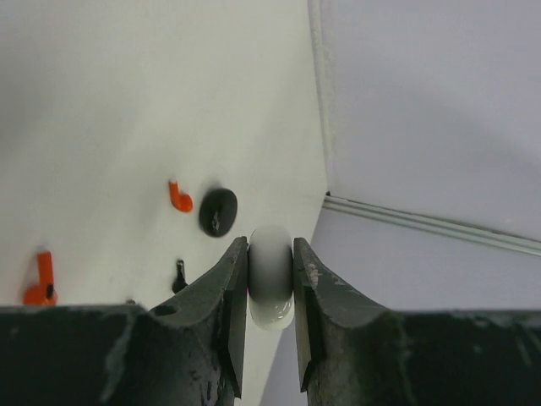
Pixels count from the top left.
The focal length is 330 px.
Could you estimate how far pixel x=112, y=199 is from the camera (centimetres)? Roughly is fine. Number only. 20
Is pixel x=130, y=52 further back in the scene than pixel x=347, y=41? No
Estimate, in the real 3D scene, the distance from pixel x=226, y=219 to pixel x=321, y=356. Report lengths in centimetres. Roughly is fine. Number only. 26
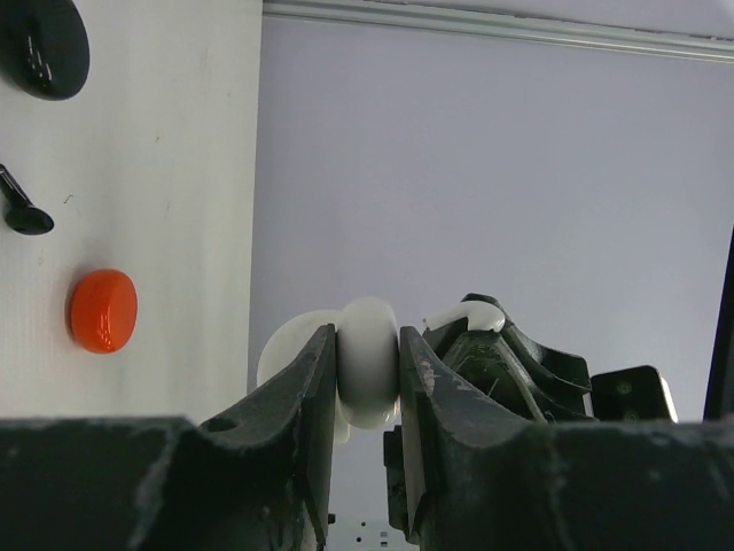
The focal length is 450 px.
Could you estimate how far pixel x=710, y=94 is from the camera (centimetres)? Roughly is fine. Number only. 83
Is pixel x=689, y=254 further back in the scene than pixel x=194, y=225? Yes
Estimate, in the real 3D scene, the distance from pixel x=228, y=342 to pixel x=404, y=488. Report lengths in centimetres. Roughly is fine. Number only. 36
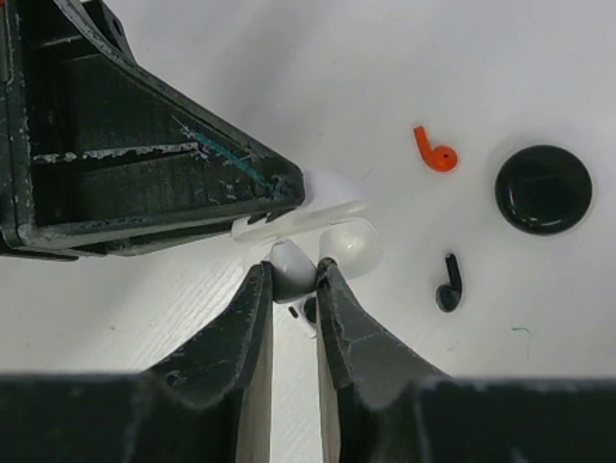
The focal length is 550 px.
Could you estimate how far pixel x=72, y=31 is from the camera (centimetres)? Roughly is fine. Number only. 17
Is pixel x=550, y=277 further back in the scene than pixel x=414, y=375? Yes
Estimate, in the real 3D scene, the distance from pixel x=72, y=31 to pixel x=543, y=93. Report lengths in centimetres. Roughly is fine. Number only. 25
